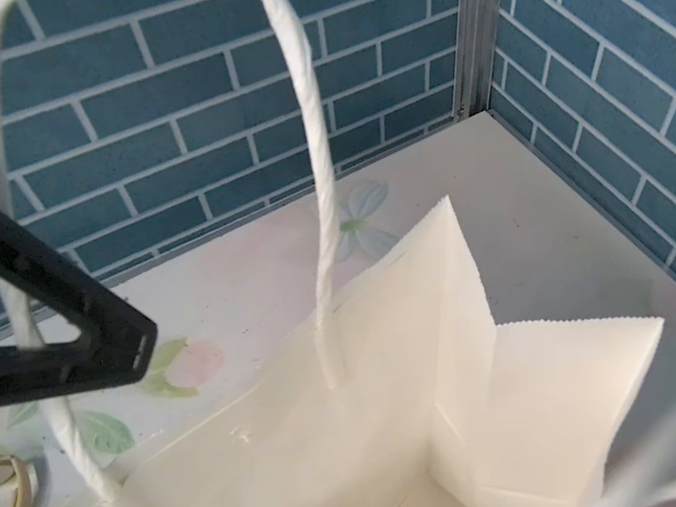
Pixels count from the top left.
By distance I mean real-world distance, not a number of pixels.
Now find how far pixel (422, 152) is from pixel (658, 94). Round it. Write numbers in words. -> ten inches
For this photo, is pixel (275, 232) or pixel (658, 94) closer to the camera? -> pixel (658, 94)
Say whether pixel (282, 192) is located less than 10 inches from the camera that shot this. Write 1 for yes and 0 for no. -> 0
From where this photo was taken, how far away is pixel (537, 211)? Round it. Write numbers in words. -> twenty-three inches
